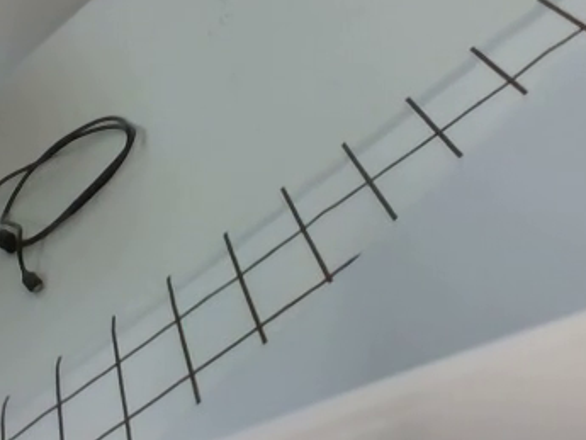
Is the white leaf located at x=544, y=420 nearer to the point the photo was taken from than the surface at x=162, y=282? Return a boolean.
true
How long would a straight line from the white leaf located at x=544, y=420 to the surface at x=109, y=298 be? Tell me briefly.
Roughly 47 cm.
Measure how much further back the surface at x=230, y=94 is relative to the surface at x=109, y=298. Tell me briefly.
Something like 10 cm.
Give me the depth of the surface at x=282, y=56. Tell me briefly.
68 cm, roughly.
Distance from the surface at x=155, y=235 to the surface at x=282, y=56? Tell me briefly.
About 16 cm, straight-line.
Estimate the camera's range to the surface at x=510, y=394. Tell me briefly.
Looks like 13 cm.
Depth reading at the surface at x=128, y=333? Tell me briefly.
That's 55 cm.
